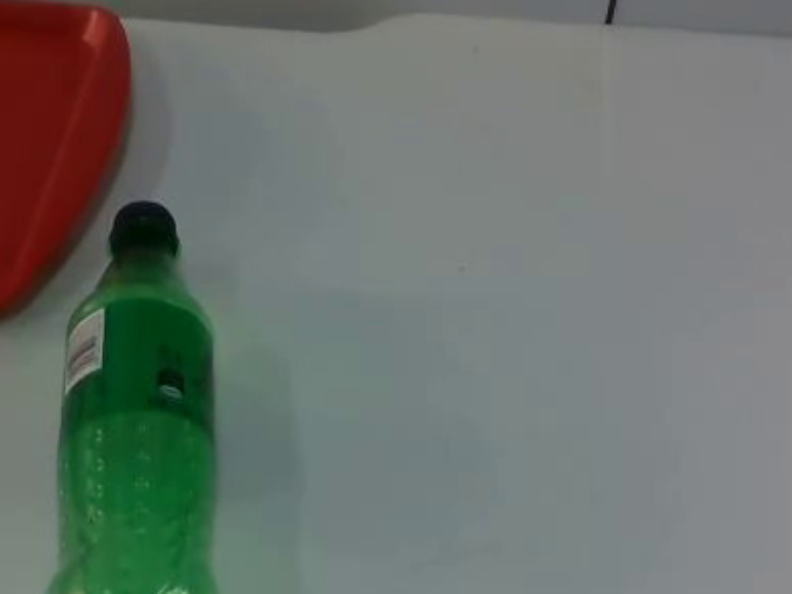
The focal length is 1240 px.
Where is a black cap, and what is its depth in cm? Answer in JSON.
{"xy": [144, 226], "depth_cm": 54.6}
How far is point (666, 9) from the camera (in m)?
0.71
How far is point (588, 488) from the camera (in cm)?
50.3
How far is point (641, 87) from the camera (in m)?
0.68
